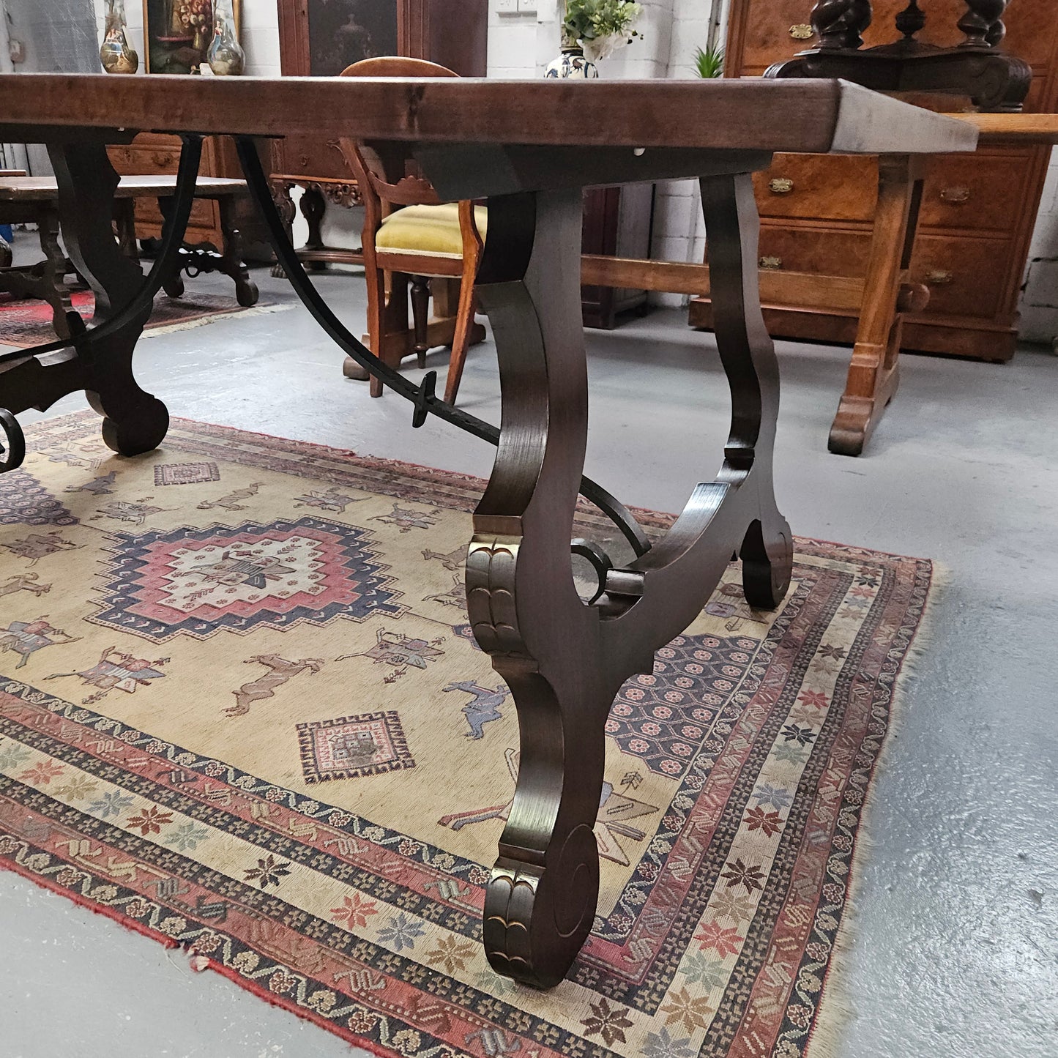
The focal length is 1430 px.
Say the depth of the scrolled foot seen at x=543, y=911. 1.323 m
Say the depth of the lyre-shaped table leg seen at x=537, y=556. 1.288 m
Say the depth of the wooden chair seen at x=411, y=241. 3.046 m
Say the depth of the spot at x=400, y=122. 1.232 m
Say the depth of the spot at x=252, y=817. 1.526 m
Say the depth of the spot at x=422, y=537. 2.201 m
